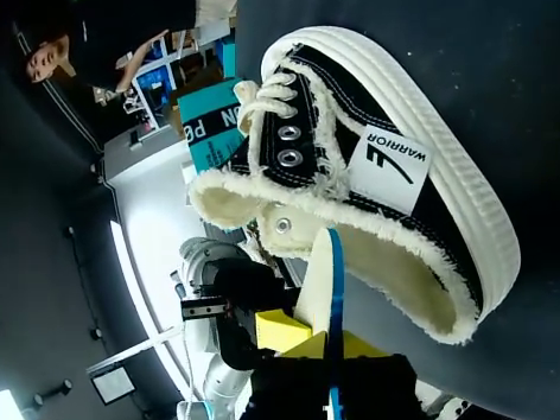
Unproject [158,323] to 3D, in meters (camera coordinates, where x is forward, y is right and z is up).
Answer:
(2.436, -1.471, -1.233)

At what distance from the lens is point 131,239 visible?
253.9cm

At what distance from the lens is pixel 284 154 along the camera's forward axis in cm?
11.2

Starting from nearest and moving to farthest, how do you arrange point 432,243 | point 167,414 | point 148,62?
point 432,243 → point 148,62 → point 167,414

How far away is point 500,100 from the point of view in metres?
0.071

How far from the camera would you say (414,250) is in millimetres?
92

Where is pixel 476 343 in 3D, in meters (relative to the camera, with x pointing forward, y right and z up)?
(0.126, 0.147, -0.102)

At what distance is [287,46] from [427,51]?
3.84 inches

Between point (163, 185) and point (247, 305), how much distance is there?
284.4cm

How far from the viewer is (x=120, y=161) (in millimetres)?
2576

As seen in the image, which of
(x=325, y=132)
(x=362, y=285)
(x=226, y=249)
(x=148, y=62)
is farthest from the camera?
(x=148, y=62)

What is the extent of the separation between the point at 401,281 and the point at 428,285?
0.054 ft

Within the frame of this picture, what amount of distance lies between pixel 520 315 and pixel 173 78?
8.434 ft

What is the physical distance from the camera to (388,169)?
4.00 inches

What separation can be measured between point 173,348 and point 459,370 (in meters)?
3.000

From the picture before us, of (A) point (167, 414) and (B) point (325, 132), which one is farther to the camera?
(A) point (167, 414)

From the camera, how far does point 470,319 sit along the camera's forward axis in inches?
3.19

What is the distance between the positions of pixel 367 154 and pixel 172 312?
295.8 centimetres

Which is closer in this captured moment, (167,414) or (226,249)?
(226,249)

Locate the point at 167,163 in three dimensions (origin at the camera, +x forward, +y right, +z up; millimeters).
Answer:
(2732, -1349, 568)

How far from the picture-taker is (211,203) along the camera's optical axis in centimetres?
14.0

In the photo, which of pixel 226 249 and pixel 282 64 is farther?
pixel 226 249

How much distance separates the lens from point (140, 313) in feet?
7.683
